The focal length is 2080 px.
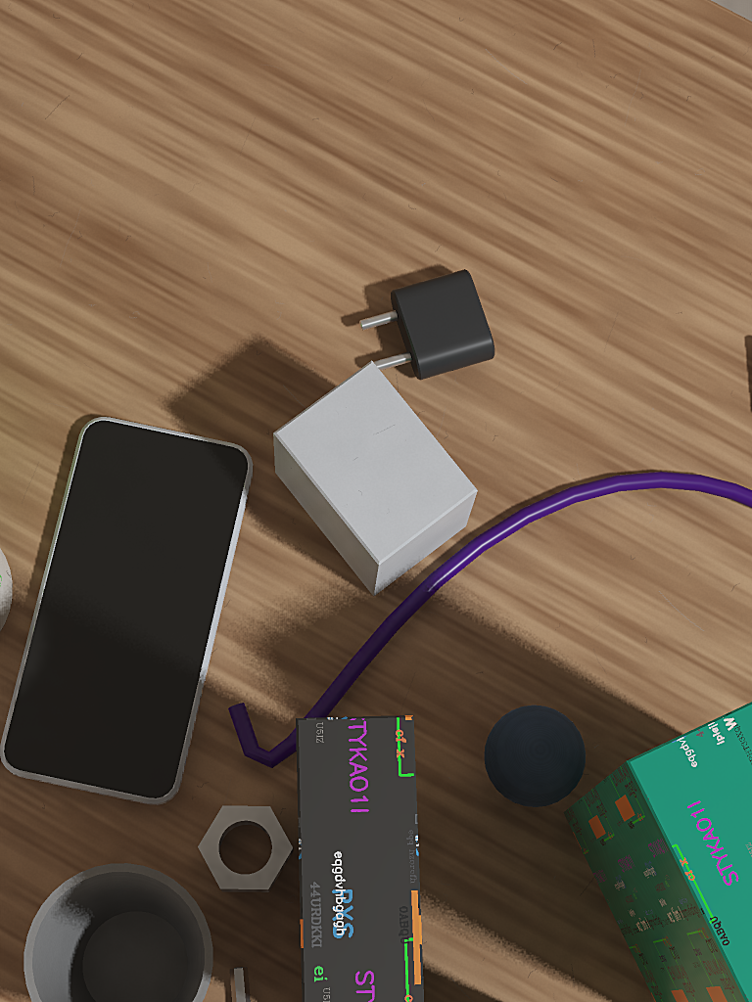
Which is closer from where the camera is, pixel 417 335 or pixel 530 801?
pixel 530 801

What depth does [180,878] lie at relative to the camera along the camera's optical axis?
82.0 cm

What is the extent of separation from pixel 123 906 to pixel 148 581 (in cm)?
13.0

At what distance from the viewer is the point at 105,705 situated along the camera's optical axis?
828 millimetres

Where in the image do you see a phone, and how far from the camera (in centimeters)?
[127,612], 83.7 centimeters

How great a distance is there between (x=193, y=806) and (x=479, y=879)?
0.117m

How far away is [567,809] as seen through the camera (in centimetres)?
81.9

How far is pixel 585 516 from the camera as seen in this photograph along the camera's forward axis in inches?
33.94

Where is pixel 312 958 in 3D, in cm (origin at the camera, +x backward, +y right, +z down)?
(-64.1, -2.0, 14.1)

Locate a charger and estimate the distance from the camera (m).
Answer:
(438,326), 0.861 m

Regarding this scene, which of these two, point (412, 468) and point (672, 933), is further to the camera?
point (412, 468)

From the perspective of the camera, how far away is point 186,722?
0.827 meters

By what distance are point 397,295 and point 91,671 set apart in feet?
0.655

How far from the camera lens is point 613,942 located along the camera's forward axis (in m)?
0.820

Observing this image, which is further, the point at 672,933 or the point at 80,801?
the point at 80,801

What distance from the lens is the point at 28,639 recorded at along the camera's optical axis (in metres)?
0.834

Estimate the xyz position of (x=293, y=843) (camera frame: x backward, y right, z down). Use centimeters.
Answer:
(-82.5, -3.3, 13.6)

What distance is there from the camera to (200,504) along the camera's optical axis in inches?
33.43

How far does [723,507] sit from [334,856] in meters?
0.289
